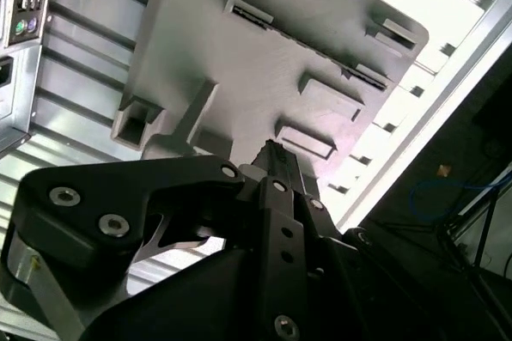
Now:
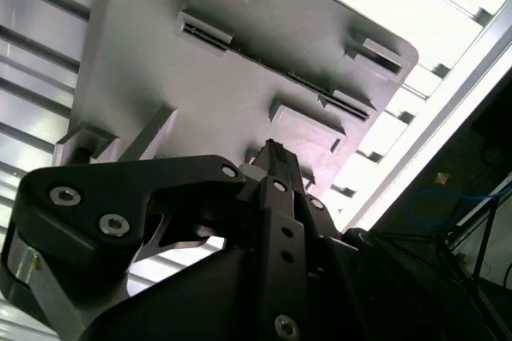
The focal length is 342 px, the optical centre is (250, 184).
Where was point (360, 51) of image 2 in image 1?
[380, 30]
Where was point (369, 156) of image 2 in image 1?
[384, 127]
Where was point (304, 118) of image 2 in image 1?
[330, 91]
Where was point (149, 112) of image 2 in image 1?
[193, 85]
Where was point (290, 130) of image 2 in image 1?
[317, 102]
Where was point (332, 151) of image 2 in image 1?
[352, 120]
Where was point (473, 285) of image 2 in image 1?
[475, 272]
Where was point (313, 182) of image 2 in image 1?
[335, 149]
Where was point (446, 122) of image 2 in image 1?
[452, 95]
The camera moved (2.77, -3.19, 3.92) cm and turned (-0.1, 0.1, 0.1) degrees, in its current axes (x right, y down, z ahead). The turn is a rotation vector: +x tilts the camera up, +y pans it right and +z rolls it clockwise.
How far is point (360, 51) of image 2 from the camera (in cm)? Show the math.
Match in image 1: (380, 30)
Lens distortion: small
With the camera's turn undone = (380, 30) rotated by (0.1, -0.1, -0.1) degrees = (379, 29)
Shift in y = 29 - 51 = -22 px
Pixels from centre = 29 - 184 = -155 px
Depth = (focal length * move down - pixels from centre * move ahead) / shift = (342 * (-3.19) - (-155) * 3.92) / (-22) = (-1090.98 - (-607.6)) / (-22) = -483.38 / (-22) = 22.0 cm
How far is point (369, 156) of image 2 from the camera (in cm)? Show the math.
Match in image 1: (384, 127)
Lens distortion: small
With the camera's turn undone = (384, 127) rotated by (0.1, -0.1, -0.1) degrees = (383, 126)
Shift in y = 126 - 156 = -30 px
Pixels from centre = 126 - 184 = -58 px
Depth = (focal length * move down - pixels from centre * move ahead) / shift = (342 * (-3.19) - (-58) * 3.92) / (-30) = (-1090.98 - (-227.36)) / (-30) = -863.62 / (-30) = 28.8 cm
